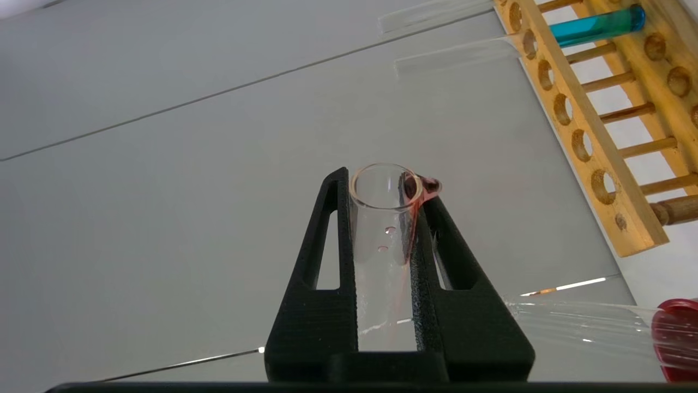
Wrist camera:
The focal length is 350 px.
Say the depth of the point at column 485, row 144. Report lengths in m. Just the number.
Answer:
0.453
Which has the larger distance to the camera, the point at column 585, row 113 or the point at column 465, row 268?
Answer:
point at column 585, row 113
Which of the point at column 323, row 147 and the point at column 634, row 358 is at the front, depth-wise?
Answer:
point at column 634, row 358
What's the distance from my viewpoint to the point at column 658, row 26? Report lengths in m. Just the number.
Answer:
0.235
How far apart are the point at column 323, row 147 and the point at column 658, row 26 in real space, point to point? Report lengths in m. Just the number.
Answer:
0.366
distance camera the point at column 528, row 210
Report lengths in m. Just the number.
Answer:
0.416
